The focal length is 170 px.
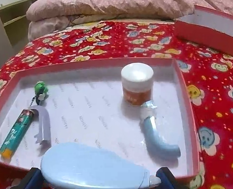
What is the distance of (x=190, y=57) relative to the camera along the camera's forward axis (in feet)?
0.99

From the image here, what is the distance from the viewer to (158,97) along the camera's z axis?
0.23 m

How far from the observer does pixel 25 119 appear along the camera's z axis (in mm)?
213

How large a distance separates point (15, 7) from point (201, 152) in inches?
70.15

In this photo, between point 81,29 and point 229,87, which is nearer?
point 229,87

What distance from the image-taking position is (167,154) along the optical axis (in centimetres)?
15.5

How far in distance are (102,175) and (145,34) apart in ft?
1.44

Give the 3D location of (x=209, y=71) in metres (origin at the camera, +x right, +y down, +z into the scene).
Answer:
(0.167, -0.049, 0.265)

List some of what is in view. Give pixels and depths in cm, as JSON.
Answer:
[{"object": "light-blue teardrop case", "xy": [95, 172], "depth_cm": 9.8}, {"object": "white-lidded orange jar", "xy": [136, 84], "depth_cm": 19.5}, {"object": "shallow red tray", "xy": [188, 116], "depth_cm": 17.6}, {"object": "bent light-blue tube", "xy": [156, 137], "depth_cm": 16.7}]

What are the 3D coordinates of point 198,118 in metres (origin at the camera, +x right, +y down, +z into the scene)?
(0.108, 0.027, 0.199)

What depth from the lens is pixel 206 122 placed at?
0.630 feet

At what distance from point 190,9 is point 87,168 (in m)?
0.73

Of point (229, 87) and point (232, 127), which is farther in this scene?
point (229, 87)

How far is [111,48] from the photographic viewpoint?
366 millimetres

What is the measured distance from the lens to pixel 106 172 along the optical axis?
98mm

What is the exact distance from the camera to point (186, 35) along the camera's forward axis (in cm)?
39.7

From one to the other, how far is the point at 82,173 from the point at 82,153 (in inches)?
0.63

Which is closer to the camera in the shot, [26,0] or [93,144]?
[93,144]
